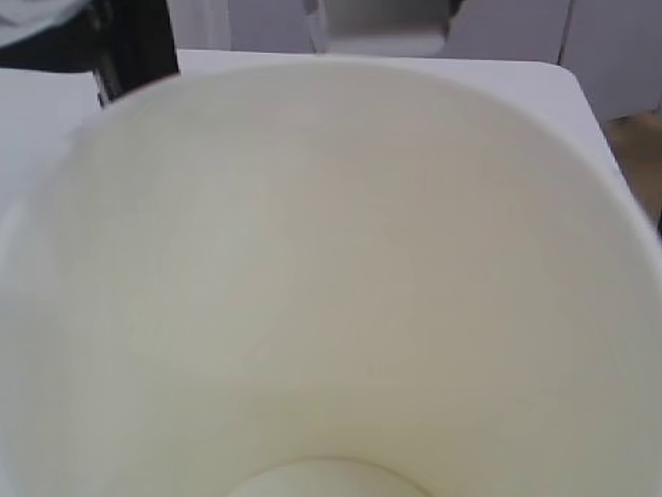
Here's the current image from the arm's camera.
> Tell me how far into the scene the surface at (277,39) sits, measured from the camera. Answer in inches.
57.1 in
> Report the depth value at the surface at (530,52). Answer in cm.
154.4 cm
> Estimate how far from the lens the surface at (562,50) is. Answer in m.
1.557 m
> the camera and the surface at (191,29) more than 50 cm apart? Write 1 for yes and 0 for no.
1
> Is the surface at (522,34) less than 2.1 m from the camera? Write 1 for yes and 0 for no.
1
